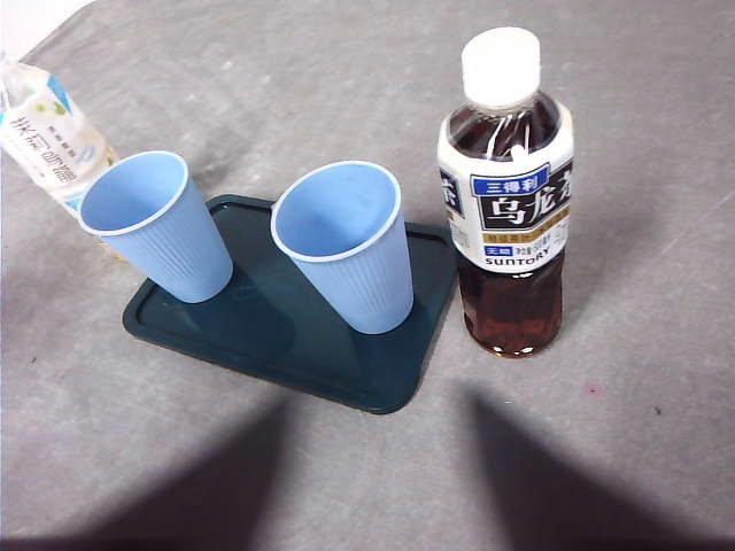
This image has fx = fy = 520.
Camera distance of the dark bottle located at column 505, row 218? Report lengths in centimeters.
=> 24.2 cm.
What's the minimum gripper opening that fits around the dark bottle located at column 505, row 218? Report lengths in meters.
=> 0.059 m.
